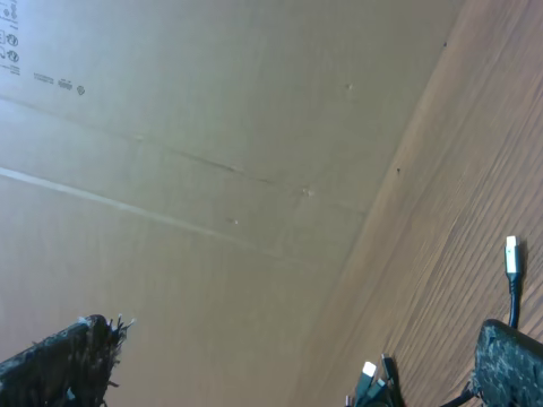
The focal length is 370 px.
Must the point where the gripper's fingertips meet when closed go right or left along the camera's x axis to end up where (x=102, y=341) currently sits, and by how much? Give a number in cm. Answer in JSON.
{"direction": "left", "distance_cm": 4.8}

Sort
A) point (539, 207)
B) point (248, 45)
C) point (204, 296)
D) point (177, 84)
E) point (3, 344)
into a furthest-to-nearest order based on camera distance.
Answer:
point (3, 344) > point (204, 296) > point (177, 84) > point (248, 45) > point (539, 207)

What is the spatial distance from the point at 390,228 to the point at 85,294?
24.77 inches

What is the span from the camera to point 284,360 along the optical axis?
81.4 cm

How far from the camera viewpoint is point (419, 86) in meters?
0.549

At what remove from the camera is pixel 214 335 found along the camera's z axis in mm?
798

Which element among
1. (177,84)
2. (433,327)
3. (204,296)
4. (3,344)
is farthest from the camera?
(3,344)

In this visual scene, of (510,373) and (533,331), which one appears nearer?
(510,373)

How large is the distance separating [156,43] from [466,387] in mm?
577

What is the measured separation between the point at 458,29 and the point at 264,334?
65.8 centimetres

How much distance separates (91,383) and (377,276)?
18.44 inches

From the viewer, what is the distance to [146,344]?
0.824 metres

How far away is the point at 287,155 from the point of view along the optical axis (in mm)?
615

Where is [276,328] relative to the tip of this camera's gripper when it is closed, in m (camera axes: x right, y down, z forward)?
(0.005, 0.229, 0.681)

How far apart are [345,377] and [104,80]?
0.578 metres

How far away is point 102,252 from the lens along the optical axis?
73.1 cm

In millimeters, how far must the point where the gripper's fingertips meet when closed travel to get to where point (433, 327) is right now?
307

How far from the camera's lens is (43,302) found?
0.799 meters

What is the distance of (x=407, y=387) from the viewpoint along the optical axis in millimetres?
363

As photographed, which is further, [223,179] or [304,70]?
[223,179]

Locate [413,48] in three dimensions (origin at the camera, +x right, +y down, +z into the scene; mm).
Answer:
(212, -232, 528)

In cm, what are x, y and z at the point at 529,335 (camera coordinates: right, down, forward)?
(17.7, 9.0, 23.7)

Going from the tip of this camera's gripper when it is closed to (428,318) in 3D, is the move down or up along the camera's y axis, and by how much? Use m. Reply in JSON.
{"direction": "down", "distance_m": 0.082}

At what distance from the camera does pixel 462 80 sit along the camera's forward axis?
0.426 m

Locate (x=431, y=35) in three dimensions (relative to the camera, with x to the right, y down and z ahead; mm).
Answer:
(236, -247, 519)

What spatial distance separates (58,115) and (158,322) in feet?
1.459
